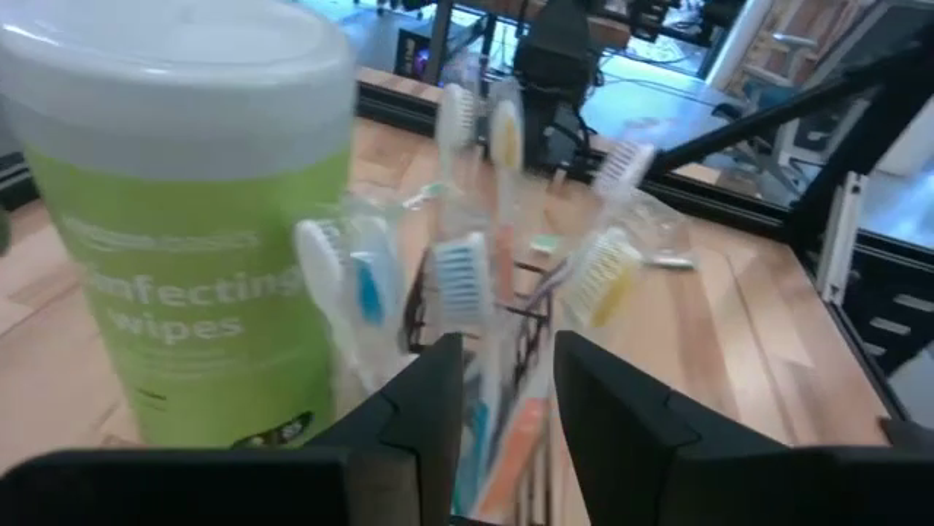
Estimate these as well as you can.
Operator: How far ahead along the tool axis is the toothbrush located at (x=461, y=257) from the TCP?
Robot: 0.033 meters.
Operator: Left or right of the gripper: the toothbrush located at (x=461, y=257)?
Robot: Left, I think.
